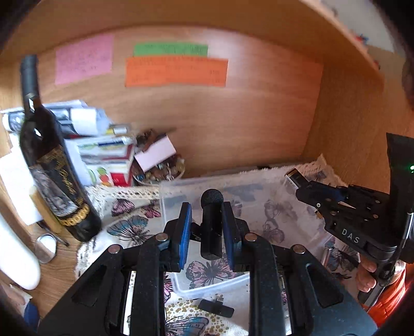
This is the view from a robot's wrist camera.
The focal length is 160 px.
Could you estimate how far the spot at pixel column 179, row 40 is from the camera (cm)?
23.1 cm
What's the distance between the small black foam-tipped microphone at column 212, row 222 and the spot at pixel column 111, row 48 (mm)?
338 mm
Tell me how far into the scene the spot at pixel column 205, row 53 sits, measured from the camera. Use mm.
259 mm
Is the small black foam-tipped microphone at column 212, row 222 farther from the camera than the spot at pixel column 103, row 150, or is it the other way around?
the spot at pixel column 103, row 150
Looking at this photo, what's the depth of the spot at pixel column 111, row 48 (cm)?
19.8 cm
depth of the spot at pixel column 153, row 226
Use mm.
237 mm
